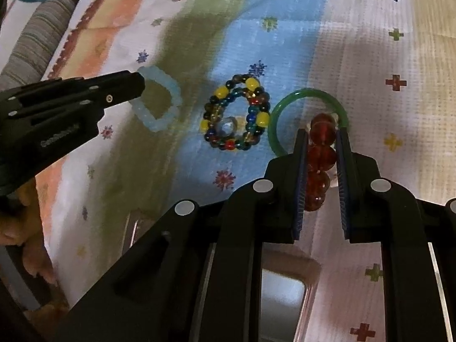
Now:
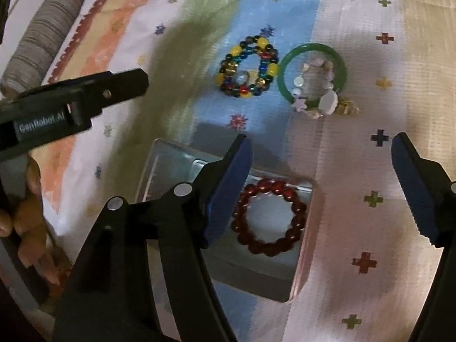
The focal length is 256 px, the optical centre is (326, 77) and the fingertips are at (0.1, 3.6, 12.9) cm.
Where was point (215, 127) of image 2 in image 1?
[199, 183]
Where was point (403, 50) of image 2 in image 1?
[417, 99]
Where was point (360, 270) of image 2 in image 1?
[358, 338]
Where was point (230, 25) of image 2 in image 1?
[215, 59]
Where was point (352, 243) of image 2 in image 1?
[351, 314]
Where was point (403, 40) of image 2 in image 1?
[417, 86]
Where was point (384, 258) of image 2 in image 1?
[384, 328]
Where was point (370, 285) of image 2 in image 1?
out of view
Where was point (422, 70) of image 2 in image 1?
[439, 125]
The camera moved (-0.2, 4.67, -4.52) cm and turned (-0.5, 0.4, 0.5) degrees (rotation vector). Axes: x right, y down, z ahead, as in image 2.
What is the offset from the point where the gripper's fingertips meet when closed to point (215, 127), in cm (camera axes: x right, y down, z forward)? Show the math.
Same point in image 1: (199, 183)
Lens distortion: too large to triangulate
Estimated depth ≈ 25.0 cm
Right of the camera ≈ -11.7 cm
Down from the camera ≈ 5.3 cm
Offset = (right, down, depth) − fingertips = (-11.7, 5.3, 25.0) − (0.1, 3.6, 12.9) = (-11.8, 1.7, 12.1) cm
Between the fingers? no
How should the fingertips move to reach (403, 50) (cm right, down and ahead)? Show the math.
Same point in image 1: (417, 99)
Lens distortion: small
With the camera's turn undone = (417, 99) rotated by (0.5, -0.4, -0.5) degrees = (415, 96)
Shift in y = 96 − 50 = 46 px
Pixels from centre = 96 − 77 = 19 px
Depth = (focal length × move down − pixels from centre × move ahead) / shift = (256 × 4.67 − 19 × (-4.52)) / 46 = (1195.52 − (-85.88)) / 46 = 1281.4 / 46 = 27.9 cm
Right of the camera ≈ 8.8 cm
Down from the camera ≈ -3.0 cm
Offset = (right, down, depth) − fingertips = (8.8, -3.0, 27.9) − (0.1, 3.6, 12.9) = (8.7, -6.6, 15.0) cm
Between the fingers? no
